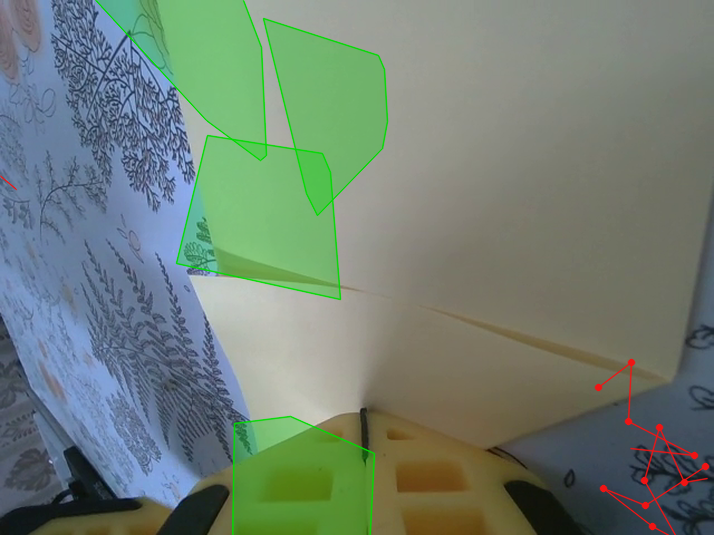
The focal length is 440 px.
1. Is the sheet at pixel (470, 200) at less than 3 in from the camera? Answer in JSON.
{"result": true}
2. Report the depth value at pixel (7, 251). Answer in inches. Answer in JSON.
{"result_in": 12.8}
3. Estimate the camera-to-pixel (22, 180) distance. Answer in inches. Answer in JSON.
{"result_in": 8.9}
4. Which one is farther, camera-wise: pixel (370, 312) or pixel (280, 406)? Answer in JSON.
{"result": "pixel (280, 406)"}
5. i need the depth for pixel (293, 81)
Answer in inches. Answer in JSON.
{"result_in": 3.0}
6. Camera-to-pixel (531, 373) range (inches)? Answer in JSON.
{"result_in": 2.5}
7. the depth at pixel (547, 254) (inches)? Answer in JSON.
{"result_in": 2.2}
